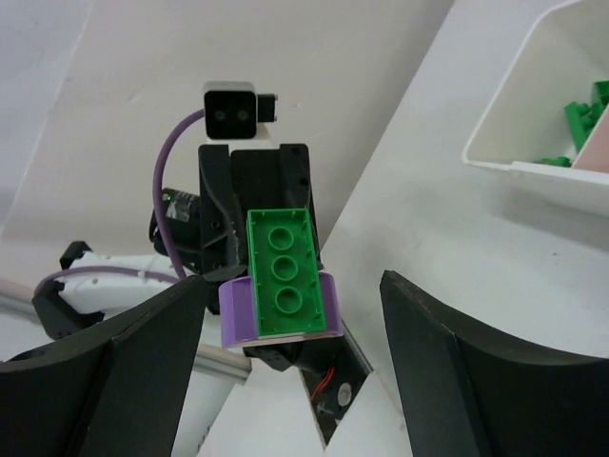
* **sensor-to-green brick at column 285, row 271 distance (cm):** 18.5
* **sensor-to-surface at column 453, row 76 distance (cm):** 58.0
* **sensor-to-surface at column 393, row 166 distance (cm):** 64.2
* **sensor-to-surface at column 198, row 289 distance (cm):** 14.0
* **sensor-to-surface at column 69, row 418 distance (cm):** 6.5
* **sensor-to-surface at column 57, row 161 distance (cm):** 67.9
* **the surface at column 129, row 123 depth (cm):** 68.6
